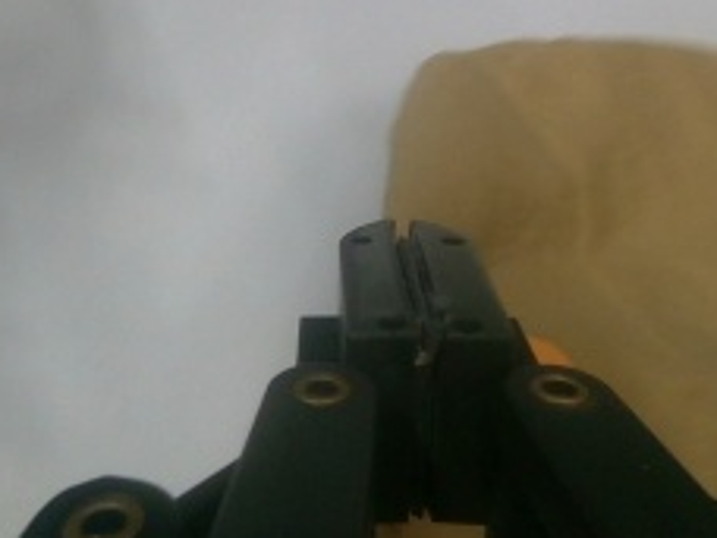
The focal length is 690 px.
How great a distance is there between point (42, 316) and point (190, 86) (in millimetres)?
90

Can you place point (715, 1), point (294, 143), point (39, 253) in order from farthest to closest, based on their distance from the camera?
point (715, 1), point (294, 143), point (39, 253)

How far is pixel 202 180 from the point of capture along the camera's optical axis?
207 millimetres

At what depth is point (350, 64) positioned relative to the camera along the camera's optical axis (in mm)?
233

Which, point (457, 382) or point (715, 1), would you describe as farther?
point (715, 1)

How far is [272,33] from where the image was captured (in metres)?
0.238

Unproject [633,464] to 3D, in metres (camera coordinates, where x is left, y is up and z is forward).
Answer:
(-0.025, -0.018, 0.064)

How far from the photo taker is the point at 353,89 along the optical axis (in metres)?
0.227

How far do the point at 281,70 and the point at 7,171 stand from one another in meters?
0.093

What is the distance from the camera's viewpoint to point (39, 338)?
18.1 centimetres

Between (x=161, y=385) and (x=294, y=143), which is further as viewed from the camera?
(x=294, y=143)

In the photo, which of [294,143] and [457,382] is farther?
[294,143]

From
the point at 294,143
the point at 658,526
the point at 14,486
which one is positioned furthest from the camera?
the point at 294,143

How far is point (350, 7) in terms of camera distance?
9.68 inches

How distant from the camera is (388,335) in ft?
0.271

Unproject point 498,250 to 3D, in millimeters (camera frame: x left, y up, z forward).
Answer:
(-40, 6, 200)

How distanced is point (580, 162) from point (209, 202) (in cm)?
11.2

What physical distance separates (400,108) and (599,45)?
6.9 centimetres

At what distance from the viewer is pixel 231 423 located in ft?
0.569

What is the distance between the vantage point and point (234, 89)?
225 mm

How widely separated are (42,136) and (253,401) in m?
0.112

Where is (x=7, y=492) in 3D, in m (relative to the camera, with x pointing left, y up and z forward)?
(0.084, -0.054, 0.163)

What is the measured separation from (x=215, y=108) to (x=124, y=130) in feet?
0.098
